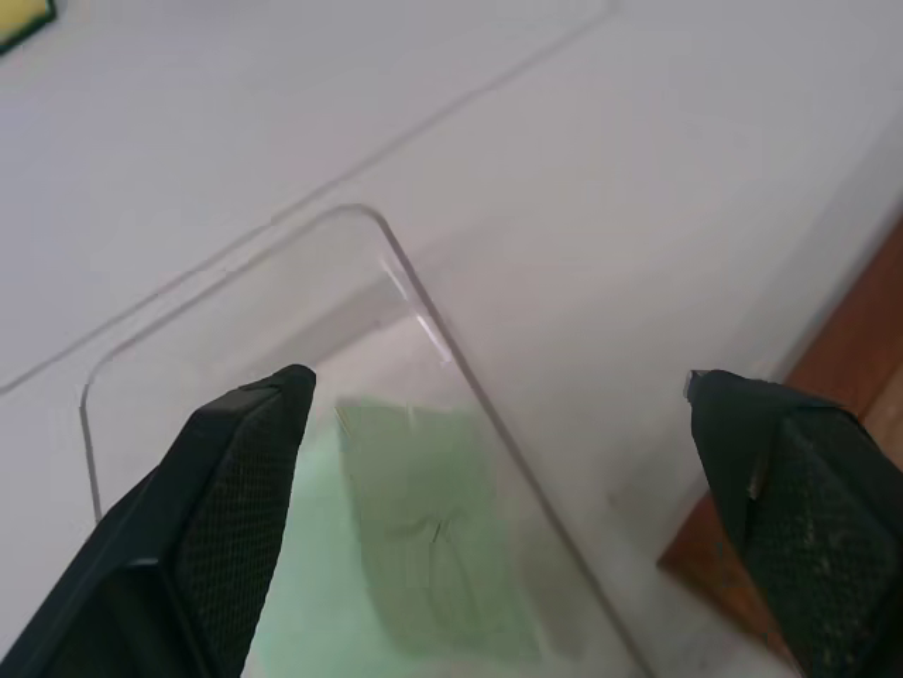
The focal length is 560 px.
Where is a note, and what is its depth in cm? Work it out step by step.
Location: (425, 552)
Opposite edges: (397, 405), (461, 650)
Span in pixels = sqrt((461 - 397)^2 + (650 - 405)^2) = 253 px
True span ≈ 7.6 cm
Distance from the camera = focal length * true span / span in pixels = 560 * 7.6 / 253 = 16.8 cm
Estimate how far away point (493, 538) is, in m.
0.16
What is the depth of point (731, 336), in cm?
16.3
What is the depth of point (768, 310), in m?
0.16
